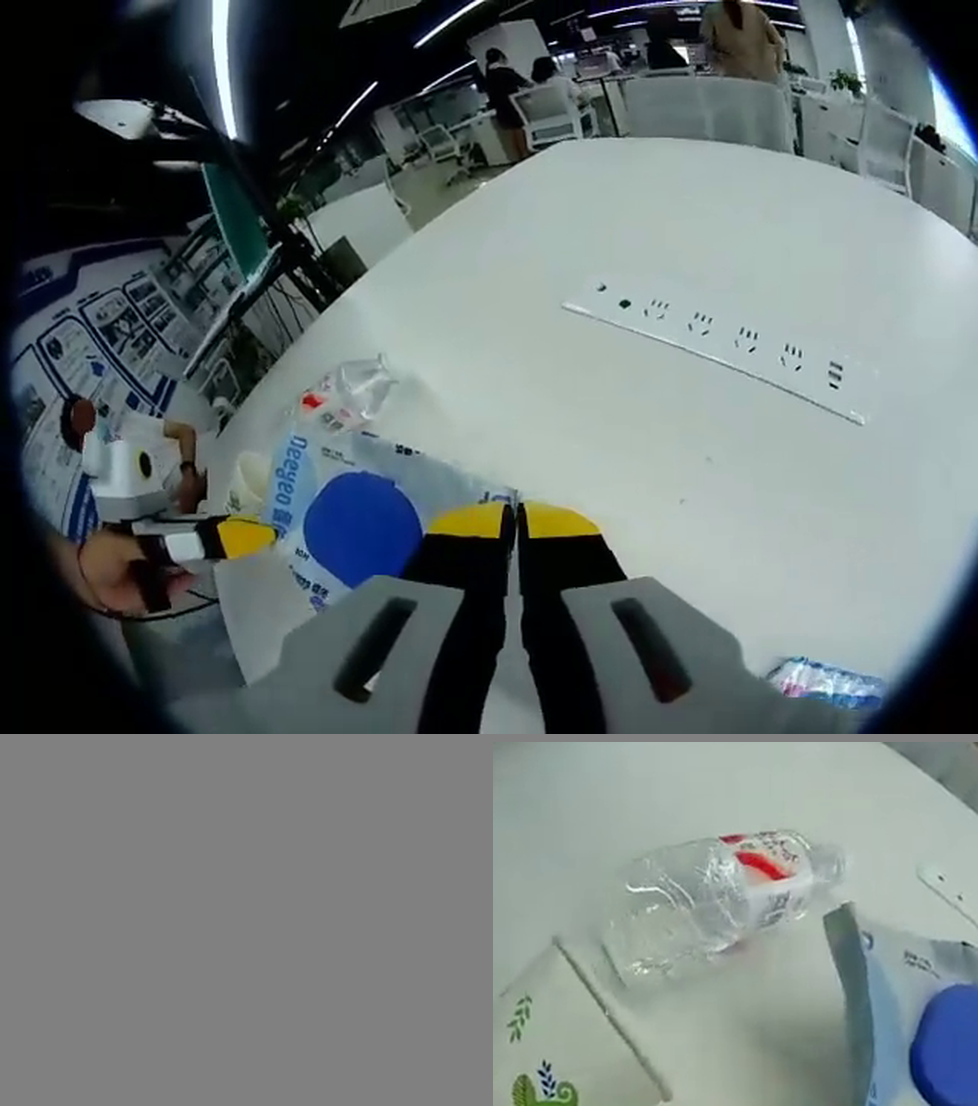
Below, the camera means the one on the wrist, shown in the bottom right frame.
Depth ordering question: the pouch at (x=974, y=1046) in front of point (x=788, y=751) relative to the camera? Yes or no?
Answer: Yes.
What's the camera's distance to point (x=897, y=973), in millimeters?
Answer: About 143 millimeters.
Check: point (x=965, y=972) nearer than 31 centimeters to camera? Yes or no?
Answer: Yes.
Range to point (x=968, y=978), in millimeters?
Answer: About 161 millimeters.
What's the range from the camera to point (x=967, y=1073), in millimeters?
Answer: About 123 millimeters.
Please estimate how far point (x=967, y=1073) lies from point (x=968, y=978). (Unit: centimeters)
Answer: About 6 centimeters.
